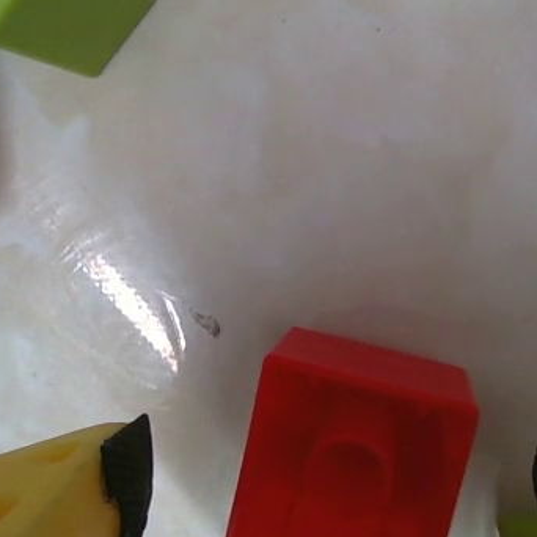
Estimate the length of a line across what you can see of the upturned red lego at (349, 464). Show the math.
Actual size ≈ 3.2 cm
Opposite edges: (247, 440), (459, 491)
Apparent size = √((459 - 247)² + (491 - 440)²) = 218 px
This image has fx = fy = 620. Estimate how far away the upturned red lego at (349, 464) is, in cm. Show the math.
Distance from the camera = focal length · actual size / apparent size = 620 · 3.2 / 218 = 9.1 cm
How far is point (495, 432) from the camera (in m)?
0.110
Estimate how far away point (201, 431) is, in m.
0.117
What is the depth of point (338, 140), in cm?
11.0
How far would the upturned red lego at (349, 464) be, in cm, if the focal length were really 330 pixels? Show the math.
Distance from the camera = focal length · actual size / apparent size = 330 · 3.2 / 218 = 4.8 cm
